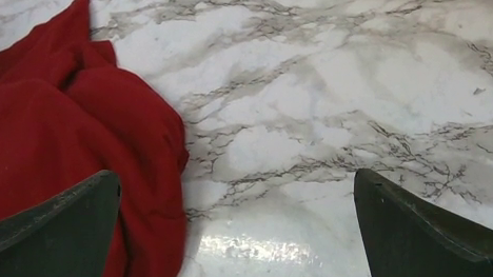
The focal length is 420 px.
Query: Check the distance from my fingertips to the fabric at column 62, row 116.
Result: 250 millimeters
